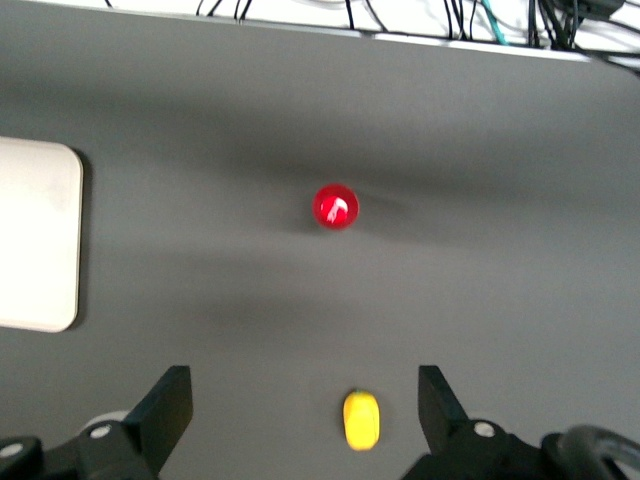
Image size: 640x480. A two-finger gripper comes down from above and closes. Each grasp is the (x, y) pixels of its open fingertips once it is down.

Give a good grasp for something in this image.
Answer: [[303, 207], [363, 205]]

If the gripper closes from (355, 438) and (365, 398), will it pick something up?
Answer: No

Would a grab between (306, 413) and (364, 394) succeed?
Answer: No

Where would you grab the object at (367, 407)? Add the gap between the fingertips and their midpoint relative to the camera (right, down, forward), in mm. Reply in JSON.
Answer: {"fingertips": [[336, 415], [384, 414]], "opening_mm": 68, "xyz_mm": [51, 251, 550]}

